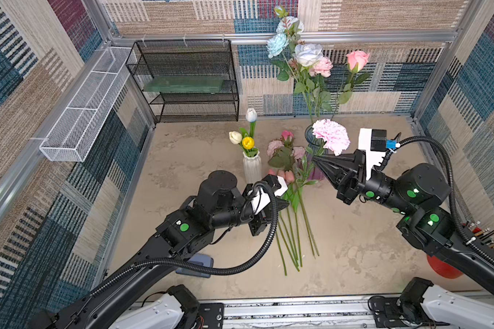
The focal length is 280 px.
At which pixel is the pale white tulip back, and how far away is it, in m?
(251, 116), 0.814 m
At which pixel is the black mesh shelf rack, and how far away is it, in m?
(195, 80), 1.087 m
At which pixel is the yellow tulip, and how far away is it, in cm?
(248, 143), 73.7 cm
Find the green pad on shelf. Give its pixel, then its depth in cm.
(158, 83), 100.1 cm
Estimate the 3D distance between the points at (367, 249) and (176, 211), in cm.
61.8
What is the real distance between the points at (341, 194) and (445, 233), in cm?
18.7
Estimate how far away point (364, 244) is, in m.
0.878
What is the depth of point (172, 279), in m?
0.821
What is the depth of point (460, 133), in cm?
99.3
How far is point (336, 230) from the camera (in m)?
0.910
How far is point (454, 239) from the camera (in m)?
0.479
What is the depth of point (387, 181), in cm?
52.8
